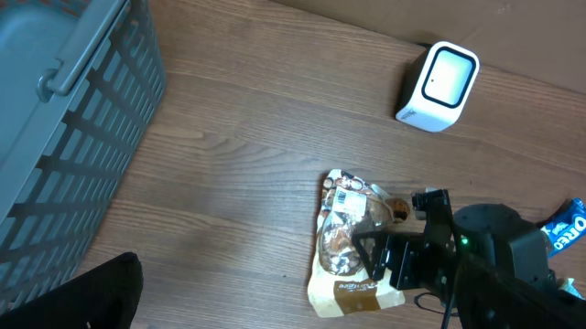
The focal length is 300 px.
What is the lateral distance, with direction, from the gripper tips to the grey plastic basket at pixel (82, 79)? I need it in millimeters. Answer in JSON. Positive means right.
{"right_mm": -139}
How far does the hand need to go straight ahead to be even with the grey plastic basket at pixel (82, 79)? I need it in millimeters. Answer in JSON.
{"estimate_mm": 128}
